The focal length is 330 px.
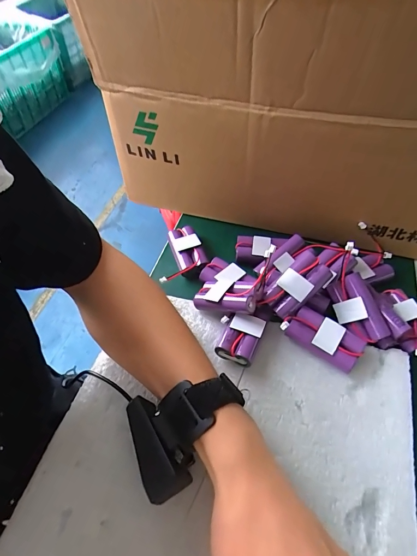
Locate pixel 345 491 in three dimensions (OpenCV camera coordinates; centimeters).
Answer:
(10.4, 16.2, 24.9)

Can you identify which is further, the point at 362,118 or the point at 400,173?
the point at 400,173

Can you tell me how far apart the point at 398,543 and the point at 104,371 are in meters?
0.261

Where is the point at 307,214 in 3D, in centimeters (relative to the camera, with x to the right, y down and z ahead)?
(12.1, -7.7, 40.3)

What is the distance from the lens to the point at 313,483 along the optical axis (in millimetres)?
253

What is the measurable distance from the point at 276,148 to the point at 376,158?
3.68 inches

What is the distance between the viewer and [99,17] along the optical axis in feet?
0.922

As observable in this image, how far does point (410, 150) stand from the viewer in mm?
291

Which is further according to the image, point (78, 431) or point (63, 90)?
point (63, 90)

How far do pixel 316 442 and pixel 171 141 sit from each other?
323 millimetres

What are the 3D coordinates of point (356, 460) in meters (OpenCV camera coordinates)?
(0.116, 0.143, 0.258)

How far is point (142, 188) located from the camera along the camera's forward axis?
0.430 m

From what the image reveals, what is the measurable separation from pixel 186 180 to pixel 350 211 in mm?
196

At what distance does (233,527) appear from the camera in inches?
7.08

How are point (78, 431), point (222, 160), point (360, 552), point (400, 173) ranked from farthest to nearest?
point (222, 160), point (400, 173), point (78, 431), point (360, 552)

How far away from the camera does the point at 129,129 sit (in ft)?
1.209

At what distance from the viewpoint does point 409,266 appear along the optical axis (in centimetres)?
40.6

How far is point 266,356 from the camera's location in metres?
0.312

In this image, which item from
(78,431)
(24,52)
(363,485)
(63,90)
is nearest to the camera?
(363,485)

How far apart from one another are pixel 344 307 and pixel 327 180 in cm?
13.8

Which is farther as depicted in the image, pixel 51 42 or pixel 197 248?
pixel 51 42

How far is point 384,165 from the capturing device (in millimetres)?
312

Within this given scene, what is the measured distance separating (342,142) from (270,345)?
0.655ft
